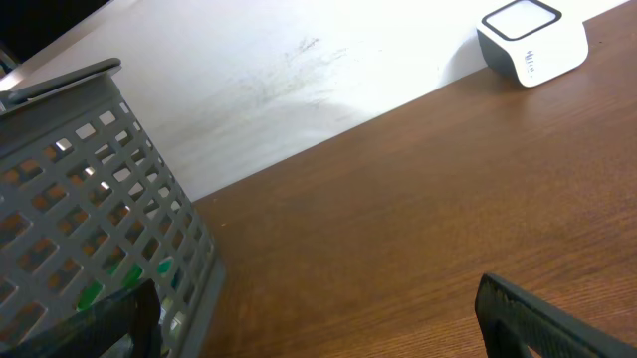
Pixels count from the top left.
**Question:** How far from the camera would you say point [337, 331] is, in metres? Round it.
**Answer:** Close to 0.28 metres.

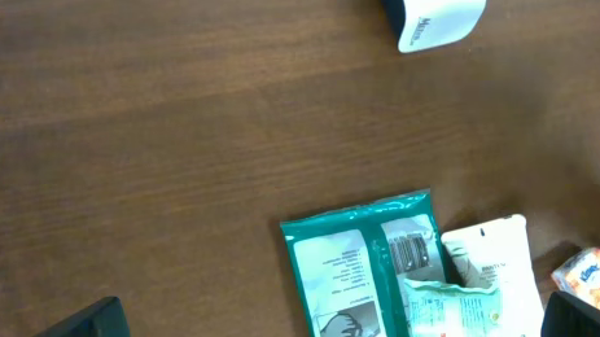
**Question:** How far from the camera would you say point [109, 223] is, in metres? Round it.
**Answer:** Close to 0.37 metres.

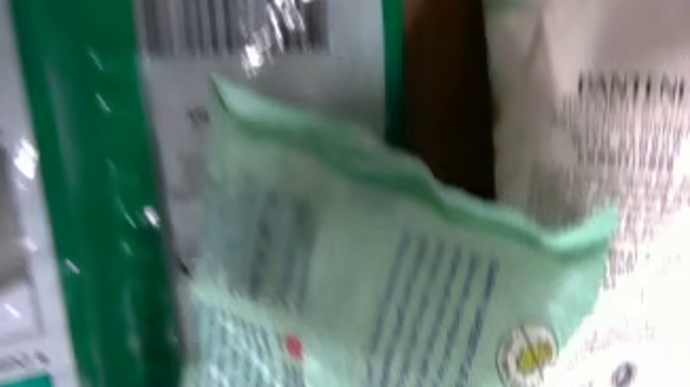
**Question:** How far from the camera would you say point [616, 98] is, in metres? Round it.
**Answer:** Close to 0.13 metres.

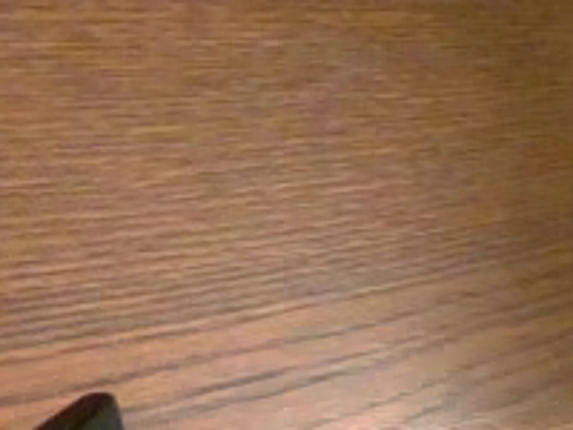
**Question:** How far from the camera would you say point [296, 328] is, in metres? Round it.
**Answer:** Close to 0.22 metres.

